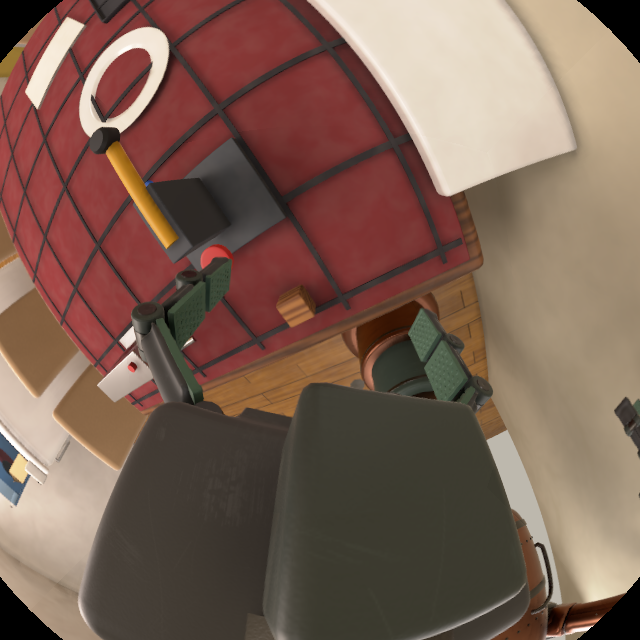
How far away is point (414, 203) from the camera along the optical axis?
35.2 cm

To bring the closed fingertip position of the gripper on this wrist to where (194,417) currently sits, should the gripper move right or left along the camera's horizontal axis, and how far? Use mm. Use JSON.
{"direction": "left", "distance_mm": 30}

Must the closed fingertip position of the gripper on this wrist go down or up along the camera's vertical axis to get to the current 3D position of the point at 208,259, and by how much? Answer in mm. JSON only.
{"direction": "up", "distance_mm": 41}

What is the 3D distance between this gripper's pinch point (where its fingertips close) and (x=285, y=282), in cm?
27.9

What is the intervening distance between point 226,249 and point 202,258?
0.025m

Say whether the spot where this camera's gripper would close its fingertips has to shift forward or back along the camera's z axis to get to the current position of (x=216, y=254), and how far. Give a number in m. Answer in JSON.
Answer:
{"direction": "forward", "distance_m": 0.035}

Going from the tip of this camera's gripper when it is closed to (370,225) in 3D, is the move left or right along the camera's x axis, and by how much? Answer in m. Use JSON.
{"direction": "right", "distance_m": 0.078}

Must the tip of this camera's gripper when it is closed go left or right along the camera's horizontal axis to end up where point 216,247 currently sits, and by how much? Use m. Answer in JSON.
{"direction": "left", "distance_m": 0.098}

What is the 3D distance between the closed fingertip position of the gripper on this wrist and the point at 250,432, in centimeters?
13.3

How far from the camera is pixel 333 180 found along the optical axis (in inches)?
13.41

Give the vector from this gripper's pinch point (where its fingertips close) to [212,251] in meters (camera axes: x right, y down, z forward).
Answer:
(-0.103, -0.047, 0.034)

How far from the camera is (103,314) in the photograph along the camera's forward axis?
49.0 cm

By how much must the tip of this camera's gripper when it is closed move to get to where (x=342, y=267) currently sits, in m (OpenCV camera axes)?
(0.034, -0.075, 0.247)

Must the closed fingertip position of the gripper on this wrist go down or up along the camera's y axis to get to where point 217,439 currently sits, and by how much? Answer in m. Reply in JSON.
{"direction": "down", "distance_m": 0.039}

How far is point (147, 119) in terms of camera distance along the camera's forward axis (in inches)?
10.30

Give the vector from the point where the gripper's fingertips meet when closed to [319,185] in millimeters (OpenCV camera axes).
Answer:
(-5, -193, 174)

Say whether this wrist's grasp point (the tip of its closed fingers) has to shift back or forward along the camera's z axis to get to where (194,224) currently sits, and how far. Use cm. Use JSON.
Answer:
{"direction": "forward", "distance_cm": 9.5}

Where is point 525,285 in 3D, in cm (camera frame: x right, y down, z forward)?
(74.3, -12.5, 67.2)
